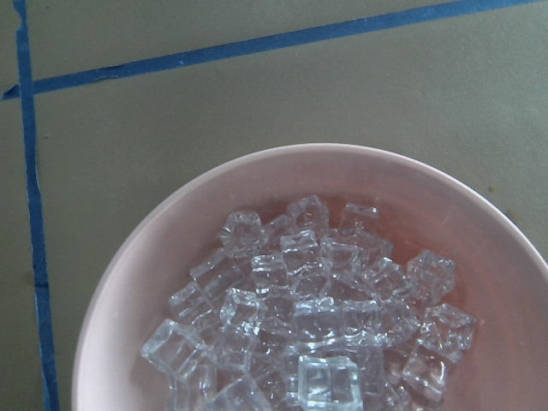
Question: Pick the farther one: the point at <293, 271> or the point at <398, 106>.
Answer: point at <398, 106>

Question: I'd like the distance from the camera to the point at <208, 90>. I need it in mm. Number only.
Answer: 274

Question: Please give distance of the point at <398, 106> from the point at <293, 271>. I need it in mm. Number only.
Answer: 134

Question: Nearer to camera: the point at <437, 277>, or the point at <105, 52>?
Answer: point at <437, 277>

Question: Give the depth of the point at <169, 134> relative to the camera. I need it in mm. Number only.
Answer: 274

